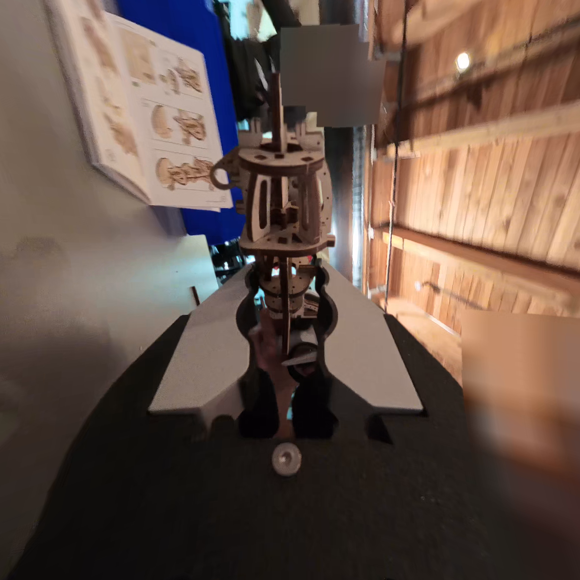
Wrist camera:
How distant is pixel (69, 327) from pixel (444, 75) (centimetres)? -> approx 424.0cm
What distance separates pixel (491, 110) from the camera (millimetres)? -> The depth is 2475mm.
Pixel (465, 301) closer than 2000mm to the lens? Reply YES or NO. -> NO
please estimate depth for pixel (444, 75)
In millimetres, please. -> About 2884mm from the camera.
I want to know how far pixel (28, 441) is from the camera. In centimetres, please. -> About 7.4cm from the camera.
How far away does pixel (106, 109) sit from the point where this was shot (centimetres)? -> About 15.9cm.
